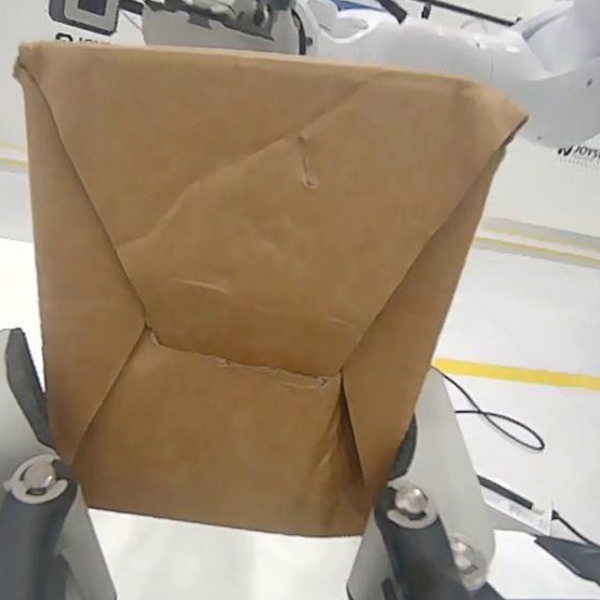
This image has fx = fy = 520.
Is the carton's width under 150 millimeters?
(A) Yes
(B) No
A
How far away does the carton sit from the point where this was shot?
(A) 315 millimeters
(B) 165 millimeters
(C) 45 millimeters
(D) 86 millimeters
D
